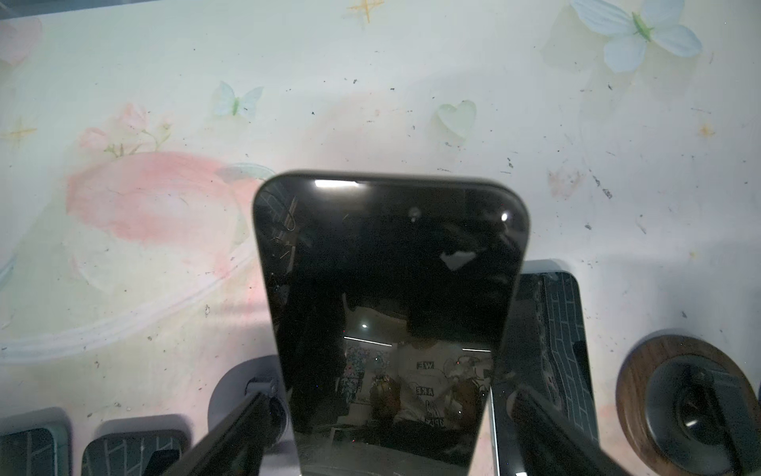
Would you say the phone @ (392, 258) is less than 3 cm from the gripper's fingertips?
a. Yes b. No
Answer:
b. No
